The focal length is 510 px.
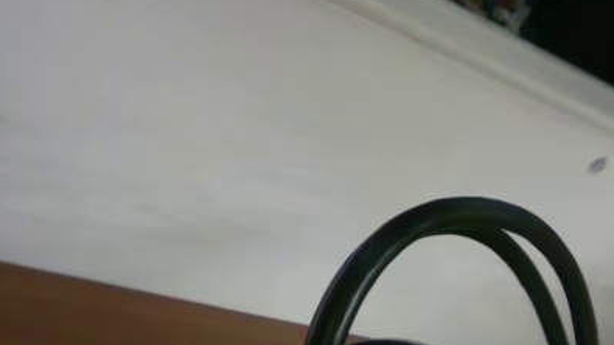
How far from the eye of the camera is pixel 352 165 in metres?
0.467

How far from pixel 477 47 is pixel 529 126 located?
0.315 feet

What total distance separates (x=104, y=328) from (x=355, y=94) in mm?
333

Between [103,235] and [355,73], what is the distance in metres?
0.286

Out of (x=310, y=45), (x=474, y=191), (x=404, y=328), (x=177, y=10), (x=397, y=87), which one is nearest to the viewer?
(x=177, y=10)

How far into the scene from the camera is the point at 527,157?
481 millimetres

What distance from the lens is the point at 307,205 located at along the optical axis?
493mm

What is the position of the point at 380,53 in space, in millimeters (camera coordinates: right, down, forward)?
(58, -93, 403)

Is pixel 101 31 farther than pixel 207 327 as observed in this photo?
No

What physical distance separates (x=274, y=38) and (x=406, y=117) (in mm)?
134

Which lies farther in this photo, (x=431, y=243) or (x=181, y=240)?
(x=431, y=243)

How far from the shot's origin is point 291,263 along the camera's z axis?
0.541 meters

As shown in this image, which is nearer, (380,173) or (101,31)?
(101,31)

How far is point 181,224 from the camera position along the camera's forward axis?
1.616 feet

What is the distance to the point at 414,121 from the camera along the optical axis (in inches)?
17.50

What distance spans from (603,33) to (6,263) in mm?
1340

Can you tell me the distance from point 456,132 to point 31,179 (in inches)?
14.85

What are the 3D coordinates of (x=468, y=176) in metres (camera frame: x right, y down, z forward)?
(0.157, 0.004, 0.487)

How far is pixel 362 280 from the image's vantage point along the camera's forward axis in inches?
3.53

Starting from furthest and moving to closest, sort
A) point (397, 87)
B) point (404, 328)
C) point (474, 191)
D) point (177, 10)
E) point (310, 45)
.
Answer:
point (404, 328)
point (474, 191)
point (397, 87)
point (310, 45)
point (177, 10)

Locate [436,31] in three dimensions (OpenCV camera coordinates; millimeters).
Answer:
(102, -110, 402)

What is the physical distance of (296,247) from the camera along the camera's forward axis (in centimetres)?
52.7

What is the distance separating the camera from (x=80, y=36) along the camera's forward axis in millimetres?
376
